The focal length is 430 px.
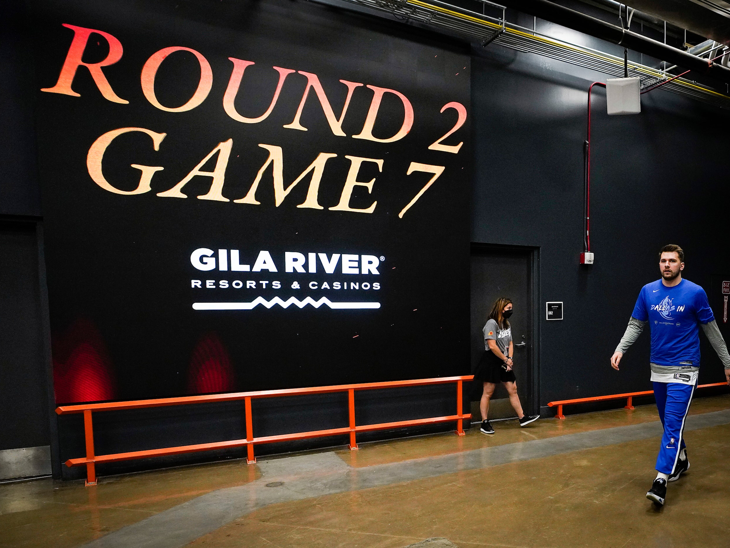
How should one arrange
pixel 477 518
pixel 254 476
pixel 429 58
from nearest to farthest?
1. pixel 477 518
2. pixel 254 476
3. pixel 429 58

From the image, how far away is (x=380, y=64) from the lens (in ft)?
15.8

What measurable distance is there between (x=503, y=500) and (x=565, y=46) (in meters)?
5.11

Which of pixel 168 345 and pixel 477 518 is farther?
pixel 168 345

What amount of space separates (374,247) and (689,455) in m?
3.80

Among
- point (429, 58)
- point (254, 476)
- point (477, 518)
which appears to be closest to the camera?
point (477, 518)

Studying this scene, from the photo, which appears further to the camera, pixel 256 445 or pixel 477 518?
pixel 256 445

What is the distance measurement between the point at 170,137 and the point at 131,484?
10.3 ft

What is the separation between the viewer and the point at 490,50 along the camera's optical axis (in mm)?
5484

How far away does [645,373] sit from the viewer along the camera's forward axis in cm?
673

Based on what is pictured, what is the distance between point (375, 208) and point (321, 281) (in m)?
1.03

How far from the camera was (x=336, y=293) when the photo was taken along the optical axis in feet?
15.2

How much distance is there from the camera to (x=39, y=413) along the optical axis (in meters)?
3.91

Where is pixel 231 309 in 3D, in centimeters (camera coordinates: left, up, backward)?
(132, -35, -424)

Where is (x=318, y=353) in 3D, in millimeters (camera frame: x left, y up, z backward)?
(497, -849, -4565)

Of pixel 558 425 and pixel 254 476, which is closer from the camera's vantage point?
pixel 254 476

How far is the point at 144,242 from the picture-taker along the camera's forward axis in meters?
3.95

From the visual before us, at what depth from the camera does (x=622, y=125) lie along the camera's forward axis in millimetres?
6456

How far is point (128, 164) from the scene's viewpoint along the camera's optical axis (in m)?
3.89

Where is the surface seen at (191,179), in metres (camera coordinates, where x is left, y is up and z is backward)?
(1.67, 0.91, -4.10)

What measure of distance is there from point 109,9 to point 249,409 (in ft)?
12.7

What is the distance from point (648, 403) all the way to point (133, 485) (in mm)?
7122

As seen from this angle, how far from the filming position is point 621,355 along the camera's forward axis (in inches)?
137
